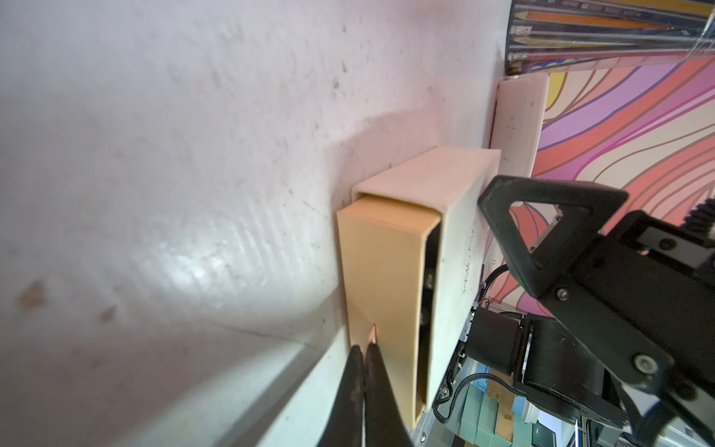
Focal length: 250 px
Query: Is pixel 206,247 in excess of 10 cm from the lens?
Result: no
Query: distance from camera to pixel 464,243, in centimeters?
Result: 10.7 cm
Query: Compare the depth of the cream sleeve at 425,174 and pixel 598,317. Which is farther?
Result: pixel 598,317
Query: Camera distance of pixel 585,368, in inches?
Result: 9.9 in
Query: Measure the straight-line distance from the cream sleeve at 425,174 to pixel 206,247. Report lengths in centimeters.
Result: 8.2 cm
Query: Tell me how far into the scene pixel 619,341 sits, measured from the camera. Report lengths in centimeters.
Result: 11.5 cm
